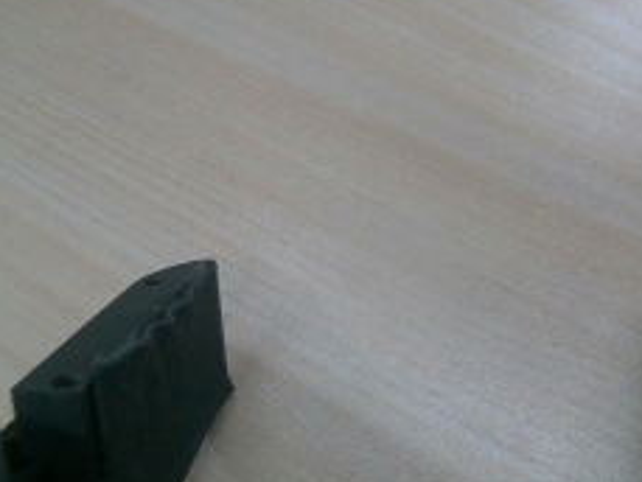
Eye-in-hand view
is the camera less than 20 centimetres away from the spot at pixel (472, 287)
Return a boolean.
true

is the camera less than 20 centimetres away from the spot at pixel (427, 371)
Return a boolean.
true

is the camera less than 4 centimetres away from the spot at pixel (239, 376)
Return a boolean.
false

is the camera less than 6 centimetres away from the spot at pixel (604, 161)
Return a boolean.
false

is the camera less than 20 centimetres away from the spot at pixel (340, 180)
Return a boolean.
true

